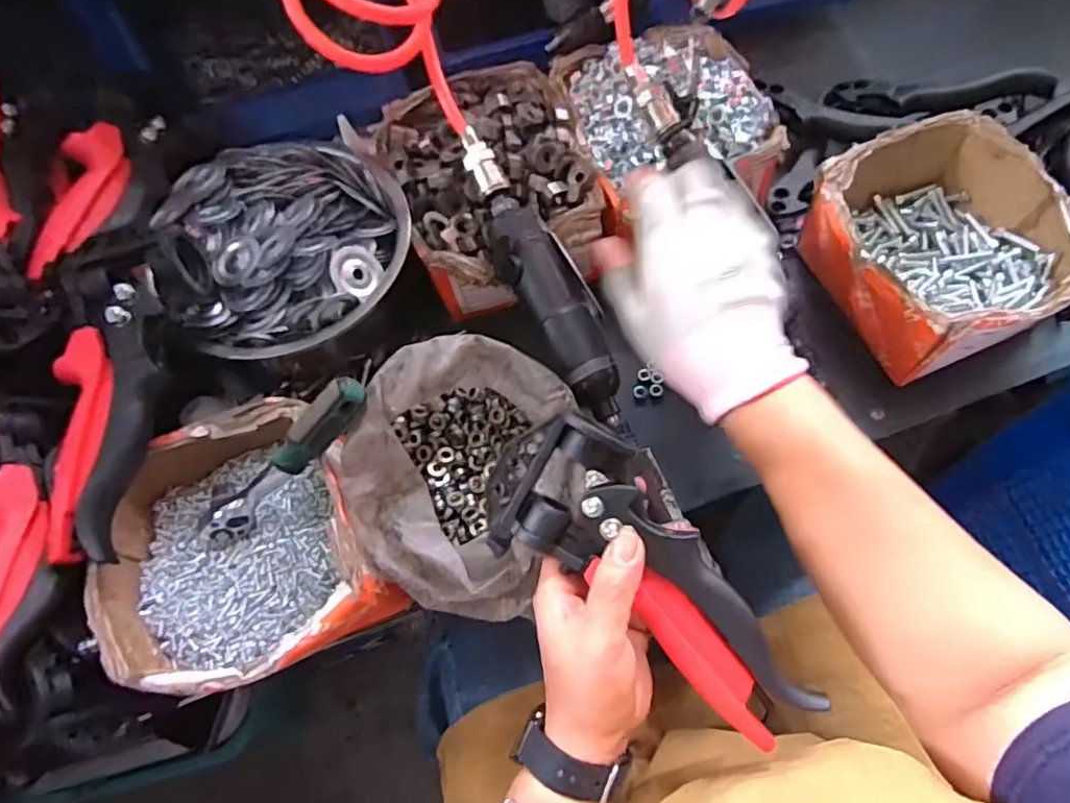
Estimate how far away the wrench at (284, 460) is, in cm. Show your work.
Edge pixels: (361, 384), (210, 538)
Physical size across the line of sight: about 13.0 cm
Size in pixels = sqrt((361 - 210)^2 + (538 - 384)^2) = 216 px
Focal length: about 600 px
Depth = focal length * physical size / size in pixels = 600 * 13.0 / 216 = 36.1 cm
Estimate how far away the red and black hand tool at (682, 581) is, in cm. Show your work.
Edge pixels: (501, 455), (830, 707)
Physical size across the line of sight: about 21.8 cm
Size in pixels = sqrt((830 - 501)^2 + (707 - 455)^2) = 414 px
Depth = focal length * physical size / size in pixels = 600 * 21.8 / 414 = 31.6 cm
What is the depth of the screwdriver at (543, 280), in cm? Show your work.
Edge pixels: (460, 139), (617, 390)
Physical size across the line of sight: about 20.1 cm
Size in pixels = sqrt((617 - 460)^2 + (390 - 139)^2) = 296 px
Depth = focal length * physical size / size in pixels = 600 * 20.1 / 296 = 40.7 cm
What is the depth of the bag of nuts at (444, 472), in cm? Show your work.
Edge pixels: (481, 335), (422, 607)
Physical size across the line of sight: about 17.0 cm
Size in pixels = sqrt((481 - 422)^2 + (607 - 335)^2) = 278 px
Depth = focal length * physical size / size in pixels = 600 * 17.0 / 278 = 36.7 cm
